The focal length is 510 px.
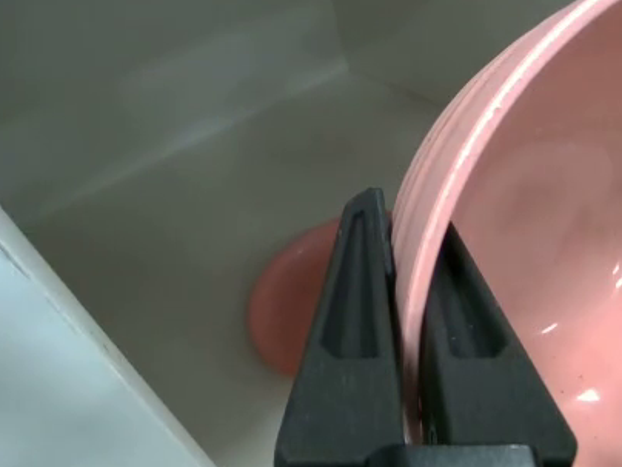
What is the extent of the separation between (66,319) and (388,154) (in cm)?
46.2

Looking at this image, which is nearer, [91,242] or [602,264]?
[602,264]

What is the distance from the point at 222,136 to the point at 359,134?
0.184 meters

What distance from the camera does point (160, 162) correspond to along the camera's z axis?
0.645 m

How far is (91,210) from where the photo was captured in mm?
591

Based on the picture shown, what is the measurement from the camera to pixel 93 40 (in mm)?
563

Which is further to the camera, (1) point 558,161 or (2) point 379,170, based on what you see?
(2) point 379,170

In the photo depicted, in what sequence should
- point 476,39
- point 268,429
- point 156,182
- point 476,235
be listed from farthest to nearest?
1. point 156,182
2. point 476,39
3. point 268,429
4. point 476,235

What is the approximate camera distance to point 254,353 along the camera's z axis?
0.400 m

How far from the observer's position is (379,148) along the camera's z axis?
0.567m

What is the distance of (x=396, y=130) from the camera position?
58.5cm

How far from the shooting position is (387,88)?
660 mm

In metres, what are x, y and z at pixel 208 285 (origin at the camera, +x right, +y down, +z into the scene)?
(-0.091, 0.048, 0.469)

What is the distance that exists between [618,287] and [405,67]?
1.584 feet

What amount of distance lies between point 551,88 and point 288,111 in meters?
0.567

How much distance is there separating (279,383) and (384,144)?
30.6cm

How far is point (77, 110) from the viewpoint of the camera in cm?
59.5

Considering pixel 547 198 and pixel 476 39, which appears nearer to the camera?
pixel 547 198

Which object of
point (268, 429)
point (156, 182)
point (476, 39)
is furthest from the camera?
point (156, 182)

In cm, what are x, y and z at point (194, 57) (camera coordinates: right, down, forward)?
(-13.7, -20.9, 62.4)

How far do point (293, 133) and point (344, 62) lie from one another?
15.5 cm

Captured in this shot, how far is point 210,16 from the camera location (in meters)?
0.607

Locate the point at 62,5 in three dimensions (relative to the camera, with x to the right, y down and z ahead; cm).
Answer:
(-24.5, -22.6, 53.1)
